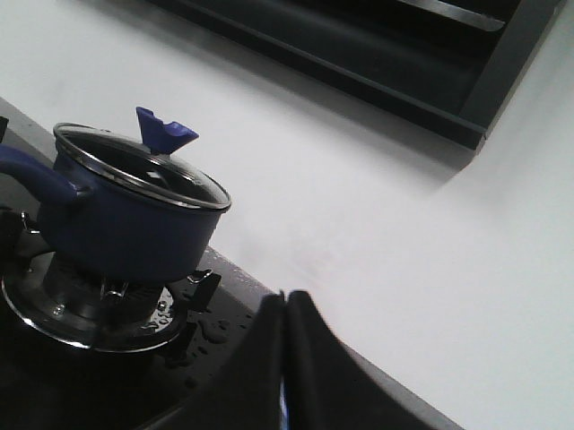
i need the depth for the pot at [126, 225]
Round it. Tell me briefly. Not visible? Then just say "None". 37 centimetres.
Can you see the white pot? no
In the actual world, the surface at [536, 136] is how far from the surface at [305, 283]? Round it. Tell me briefly. About 36 centimetres apart.
